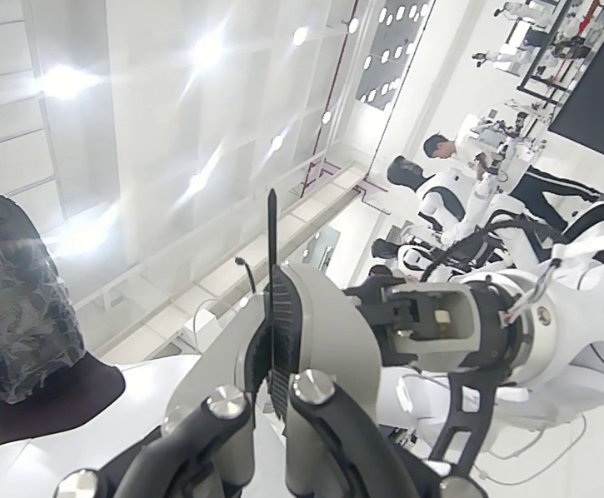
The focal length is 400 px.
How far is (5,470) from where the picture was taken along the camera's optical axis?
1.104 feet

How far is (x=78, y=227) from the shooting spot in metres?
3.749

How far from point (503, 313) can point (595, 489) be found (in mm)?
1921

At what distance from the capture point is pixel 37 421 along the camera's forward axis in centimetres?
37.0

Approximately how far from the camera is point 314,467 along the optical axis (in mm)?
84

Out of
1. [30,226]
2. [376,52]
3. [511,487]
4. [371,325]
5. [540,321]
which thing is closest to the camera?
[371,325]

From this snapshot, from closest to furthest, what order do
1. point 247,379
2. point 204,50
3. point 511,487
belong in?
point 247,379
point 511,487
point 204,50

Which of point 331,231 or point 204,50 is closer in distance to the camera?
point 204,50

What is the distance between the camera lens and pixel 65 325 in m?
0.419

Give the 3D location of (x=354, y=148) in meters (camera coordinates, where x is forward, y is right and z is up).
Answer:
(6.944, 0.945, 1.672)

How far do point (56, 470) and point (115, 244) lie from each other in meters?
4.050

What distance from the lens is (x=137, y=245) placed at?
13.830ft

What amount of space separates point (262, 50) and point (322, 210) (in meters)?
2.453

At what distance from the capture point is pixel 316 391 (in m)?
0.087

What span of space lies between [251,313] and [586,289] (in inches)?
9.99

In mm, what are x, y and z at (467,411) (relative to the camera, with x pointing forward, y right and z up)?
(261, 111, -106)

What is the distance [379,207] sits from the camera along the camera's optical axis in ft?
21.183

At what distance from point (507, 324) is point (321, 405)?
0.658ft

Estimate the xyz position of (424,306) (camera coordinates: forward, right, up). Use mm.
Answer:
(212, 66, -30)

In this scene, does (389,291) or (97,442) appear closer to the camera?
(389,291)

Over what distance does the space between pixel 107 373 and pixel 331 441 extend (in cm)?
42.9

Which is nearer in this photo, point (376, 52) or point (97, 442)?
point (97, 442)

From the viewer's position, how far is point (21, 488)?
1.031 ft
